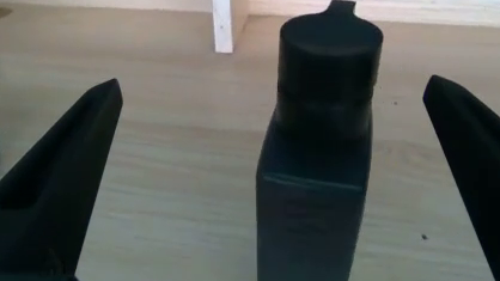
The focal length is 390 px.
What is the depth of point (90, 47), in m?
0.42
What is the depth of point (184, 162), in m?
0.27
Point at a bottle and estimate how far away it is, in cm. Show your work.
Location: (315, 189)
Edges: (263, 145), (370, 160)
Size in the image = √((370 - 263)² + (160 - 145)²) = 108 px
Actual size ≈ 3.3 cm
Distance from the camera = focal length × actual size / size in the image = 390 × 3.3 / 108 = 11.9 cm
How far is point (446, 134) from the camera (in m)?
0.11
